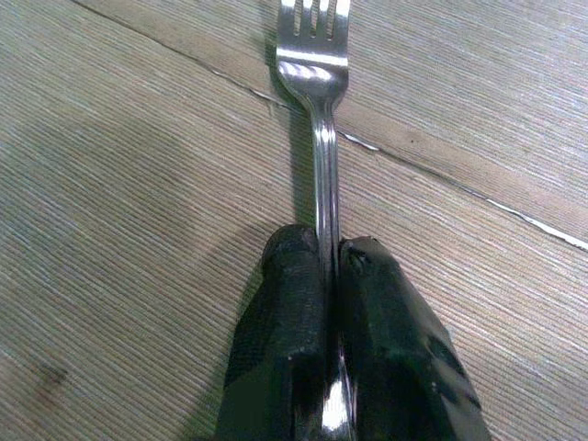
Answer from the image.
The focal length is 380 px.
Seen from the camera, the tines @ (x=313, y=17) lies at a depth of 115 mm.
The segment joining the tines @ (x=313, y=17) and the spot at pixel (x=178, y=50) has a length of 47 mm.
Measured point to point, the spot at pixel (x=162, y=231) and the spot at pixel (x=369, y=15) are 104 mm apart.
